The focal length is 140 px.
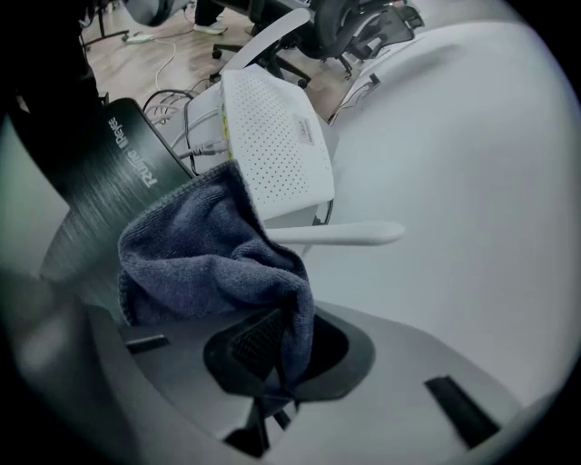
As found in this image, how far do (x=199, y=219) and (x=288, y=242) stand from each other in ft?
0.22

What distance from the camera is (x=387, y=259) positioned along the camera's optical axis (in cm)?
13.1

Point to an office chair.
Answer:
(349,22)

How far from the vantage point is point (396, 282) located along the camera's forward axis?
111 millimetres

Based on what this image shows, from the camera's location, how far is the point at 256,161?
109 millimetres

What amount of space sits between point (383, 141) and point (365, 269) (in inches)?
10.34

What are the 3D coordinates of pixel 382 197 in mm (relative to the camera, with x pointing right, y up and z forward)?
(128, 50, 173)

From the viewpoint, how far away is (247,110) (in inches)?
4.00

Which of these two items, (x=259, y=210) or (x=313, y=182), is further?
(x=313, y=182)

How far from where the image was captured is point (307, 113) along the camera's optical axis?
0.463 ft

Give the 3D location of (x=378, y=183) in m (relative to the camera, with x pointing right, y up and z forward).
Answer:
(0.135, 0.079, 0.191)

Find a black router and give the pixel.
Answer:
(109,173)

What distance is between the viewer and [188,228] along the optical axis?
0.08 meters

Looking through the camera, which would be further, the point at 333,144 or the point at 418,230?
the point at 333,144

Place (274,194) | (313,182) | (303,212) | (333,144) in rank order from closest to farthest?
1. (274,194)
2. (313,182)
3. (303,212)
4. (333,144)

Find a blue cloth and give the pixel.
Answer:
[210,254]

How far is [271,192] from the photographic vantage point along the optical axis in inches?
4.64

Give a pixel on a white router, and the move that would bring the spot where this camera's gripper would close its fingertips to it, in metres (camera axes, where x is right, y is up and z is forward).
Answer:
[271, 146], offset (-0.013, 0.134, 0.009)

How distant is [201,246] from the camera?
8.9 cm

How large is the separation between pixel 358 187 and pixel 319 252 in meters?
0.14

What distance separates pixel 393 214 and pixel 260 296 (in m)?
0.17
